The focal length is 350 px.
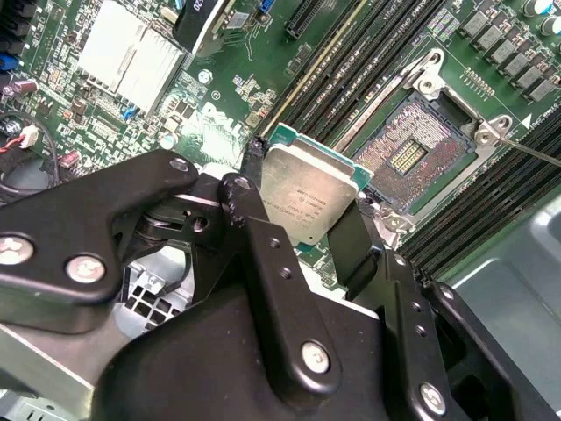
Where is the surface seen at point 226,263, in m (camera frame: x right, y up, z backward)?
(-0.014, -0.015, -0.093)

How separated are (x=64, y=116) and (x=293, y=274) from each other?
19.8cm

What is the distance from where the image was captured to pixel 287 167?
0.489 ft

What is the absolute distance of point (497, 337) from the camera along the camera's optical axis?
195 mm

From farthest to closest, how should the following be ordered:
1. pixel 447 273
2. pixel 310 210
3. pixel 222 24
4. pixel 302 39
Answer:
pixel 447 273 > pixel 302 39 > pixel 310 210 > pixel 222 24

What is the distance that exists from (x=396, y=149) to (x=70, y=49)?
193mm

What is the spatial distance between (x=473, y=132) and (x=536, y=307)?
10.2cm

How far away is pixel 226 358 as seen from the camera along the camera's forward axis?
61 millimetres

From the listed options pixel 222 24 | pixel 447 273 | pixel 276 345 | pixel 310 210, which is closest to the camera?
pixel 276 345

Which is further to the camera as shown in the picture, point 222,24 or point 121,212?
point 222,24

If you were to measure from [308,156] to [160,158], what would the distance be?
0.068m

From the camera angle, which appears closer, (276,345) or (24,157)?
(276,345)

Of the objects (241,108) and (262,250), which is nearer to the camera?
(262,250)

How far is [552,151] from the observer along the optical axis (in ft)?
0.651

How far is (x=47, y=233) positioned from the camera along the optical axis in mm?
63

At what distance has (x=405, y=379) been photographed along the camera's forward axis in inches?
2.70

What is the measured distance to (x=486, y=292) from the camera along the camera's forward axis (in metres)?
0.217

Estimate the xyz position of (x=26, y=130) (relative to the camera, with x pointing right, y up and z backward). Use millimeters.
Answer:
(-156, 48, -211)

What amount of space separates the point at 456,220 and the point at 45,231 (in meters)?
0.225

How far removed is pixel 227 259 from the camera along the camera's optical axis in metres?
0.094

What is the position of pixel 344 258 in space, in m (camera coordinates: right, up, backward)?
(0.027, -0.020, -0.143)

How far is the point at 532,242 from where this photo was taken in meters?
0.210

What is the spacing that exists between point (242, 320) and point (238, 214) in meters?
0.035
